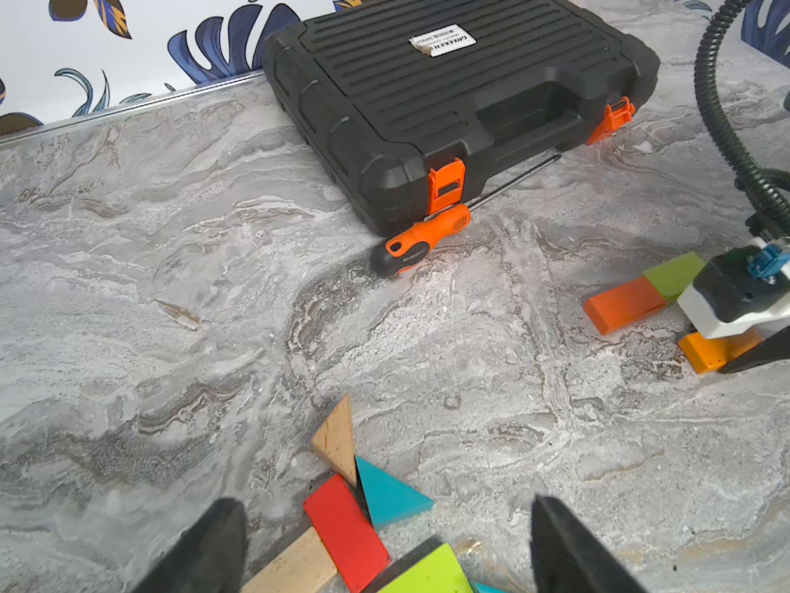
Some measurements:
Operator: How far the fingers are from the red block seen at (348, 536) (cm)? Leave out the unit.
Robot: 21
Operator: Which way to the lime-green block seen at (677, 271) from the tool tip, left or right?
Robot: right
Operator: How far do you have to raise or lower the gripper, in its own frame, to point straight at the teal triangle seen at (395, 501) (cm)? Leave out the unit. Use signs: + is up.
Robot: -16
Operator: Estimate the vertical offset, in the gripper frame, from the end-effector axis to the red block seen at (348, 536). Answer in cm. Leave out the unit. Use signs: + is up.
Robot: -17
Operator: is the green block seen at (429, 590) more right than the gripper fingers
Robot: yep
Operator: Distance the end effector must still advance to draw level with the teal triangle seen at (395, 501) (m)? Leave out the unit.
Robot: 0.13
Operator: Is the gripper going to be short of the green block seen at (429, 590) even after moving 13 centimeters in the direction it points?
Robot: nope
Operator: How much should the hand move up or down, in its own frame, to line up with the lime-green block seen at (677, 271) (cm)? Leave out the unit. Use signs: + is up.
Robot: -8
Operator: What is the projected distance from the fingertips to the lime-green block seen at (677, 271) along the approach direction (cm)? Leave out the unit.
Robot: 28
